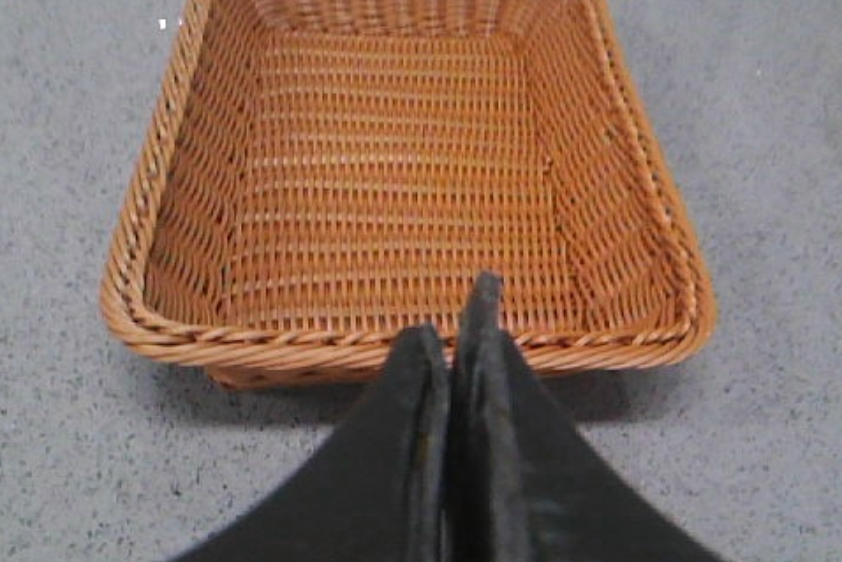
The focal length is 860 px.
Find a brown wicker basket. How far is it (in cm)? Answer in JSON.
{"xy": [397, 115], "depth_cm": 51.6}
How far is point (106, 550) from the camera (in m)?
0.321
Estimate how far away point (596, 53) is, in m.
0.492
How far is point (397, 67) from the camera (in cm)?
55.2
